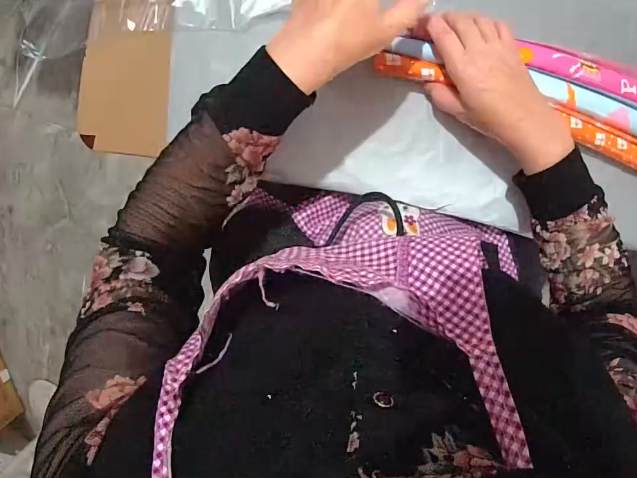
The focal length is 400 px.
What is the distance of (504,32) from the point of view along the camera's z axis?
11.55 inches

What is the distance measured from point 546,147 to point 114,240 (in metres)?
0.36

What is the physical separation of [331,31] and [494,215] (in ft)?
0.85

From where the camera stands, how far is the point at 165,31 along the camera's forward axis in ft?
1.25

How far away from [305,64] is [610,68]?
31.3cm

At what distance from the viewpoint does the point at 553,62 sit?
30.6cm

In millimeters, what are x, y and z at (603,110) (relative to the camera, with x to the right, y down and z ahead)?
(290, -133, 315)

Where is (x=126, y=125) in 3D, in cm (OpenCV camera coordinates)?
(-22.5, -13.1, 41.3)

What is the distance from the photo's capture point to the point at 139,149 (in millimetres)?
419

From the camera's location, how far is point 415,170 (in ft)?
1.28

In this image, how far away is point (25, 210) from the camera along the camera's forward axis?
1021mm

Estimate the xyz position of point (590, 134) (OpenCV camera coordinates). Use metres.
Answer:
(0.274, -0.106, 0.324)

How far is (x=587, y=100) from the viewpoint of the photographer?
12.39 inches

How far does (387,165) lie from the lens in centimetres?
39.1

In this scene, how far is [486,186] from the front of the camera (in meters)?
0.38
